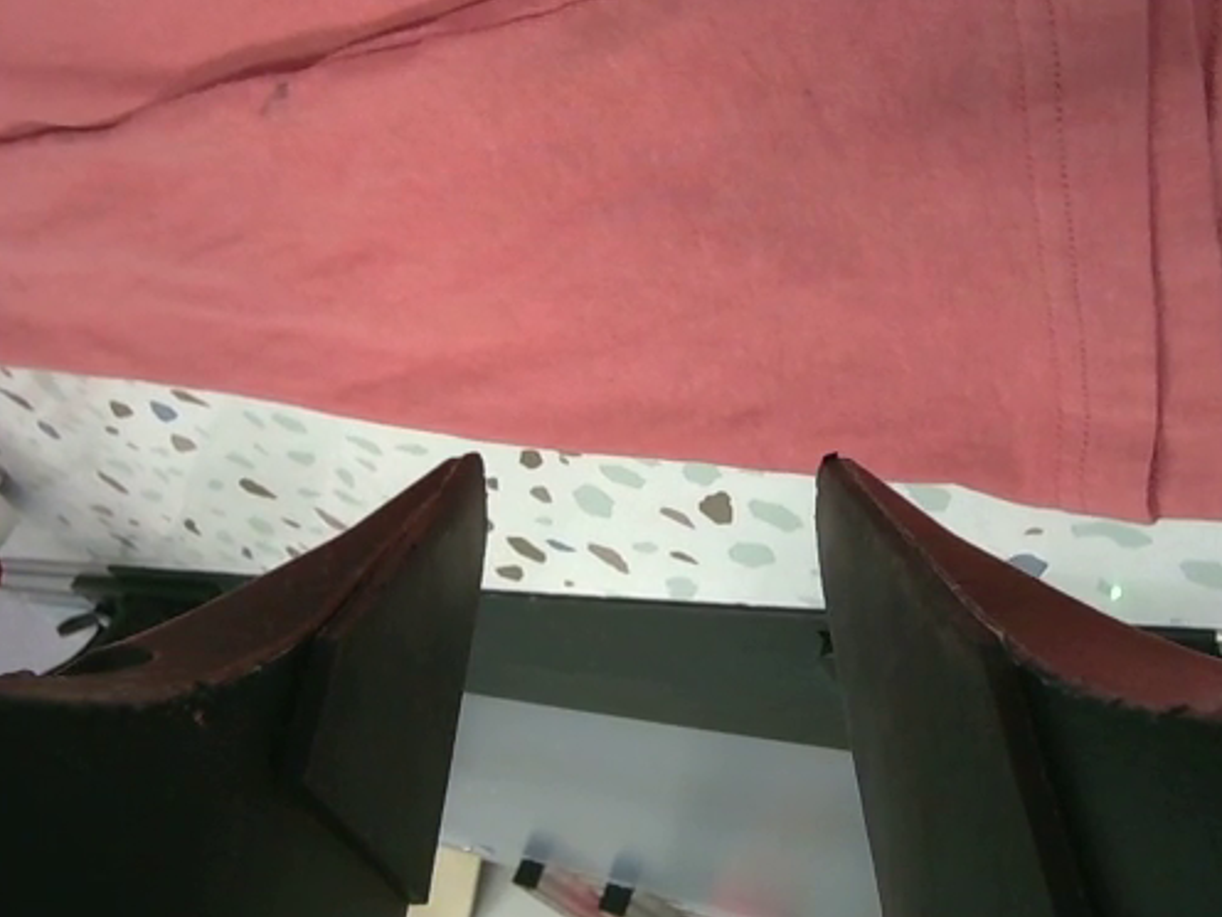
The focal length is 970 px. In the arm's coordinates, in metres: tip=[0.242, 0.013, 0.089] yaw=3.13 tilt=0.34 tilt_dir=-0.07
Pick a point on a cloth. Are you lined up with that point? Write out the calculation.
Cloth: pixel (767, 107)
Going straight down, the gripper lands at: (784, 161)
Offset right in the picture ≈ -0.004 m
Offset up in the picture ≈ 0.013 m
Picture right, in the arm's axes = (cos(yaw), sin(yaw)) = (cos(3.13), sin(3.13)) = (-1.000, 0.012)
Picture up, in the arm's axes = (-sin(yaw), cos(yaw)) = (-0.012, -1.000)
Move = offset right × picture right + offset up × picture up = -0.004 × (-1.000, 0.012) + 0.013 × (-0.012, -1.000) = (0.004, -0.013) m
Goal = tip + move = (0.242, 0.013) + (0.004, -0.013) = (0.246, 0.000) m
Distance to move = √(0.004² + (-0.013)²) = 0.014 m
Lined up (within 0.02 m)? 0.014 < 0.02, so yes
